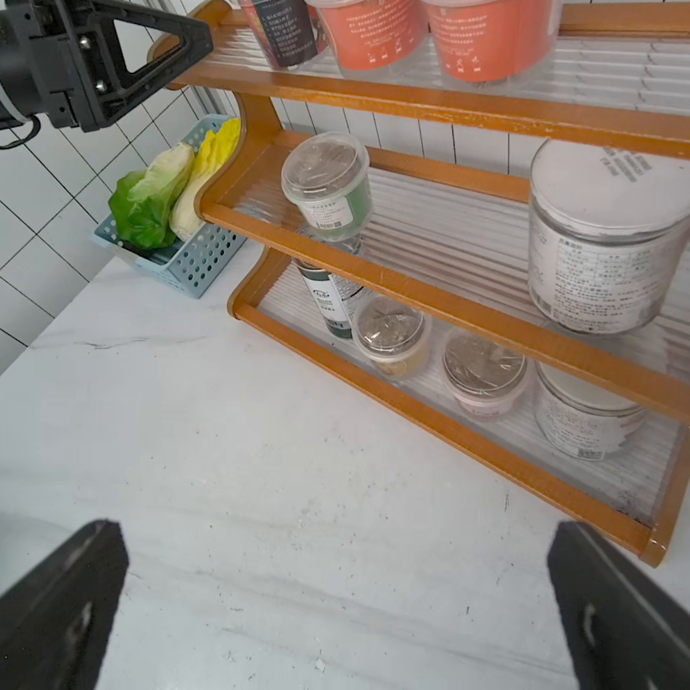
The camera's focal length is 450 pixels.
sideways and up-down gripper shift to the large jar @ 614,207: Right: 140 millimeters and up: 21 millimeters
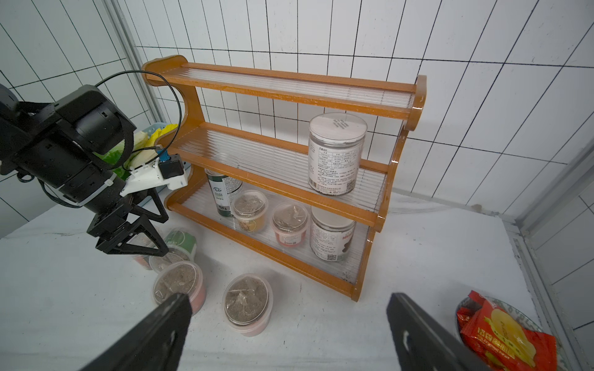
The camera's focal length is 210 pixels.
sideways and up-down gripper shift to the short jar @ 337,130: Right: 67 millimeters and up: 21 millimeters
